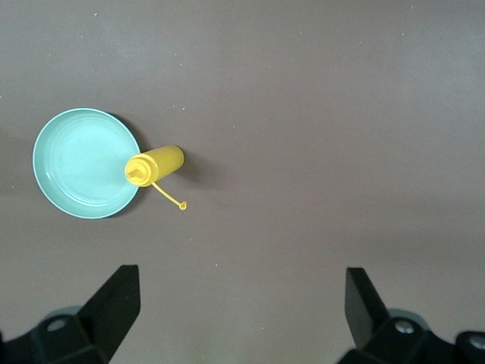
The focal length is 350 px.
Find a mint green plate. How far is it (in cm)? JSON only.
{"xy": [83, 147], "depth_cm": 63.5}
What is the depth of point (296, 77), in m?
0.609
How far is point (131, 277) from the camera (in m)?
0.141
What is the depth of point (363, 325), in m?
0.120
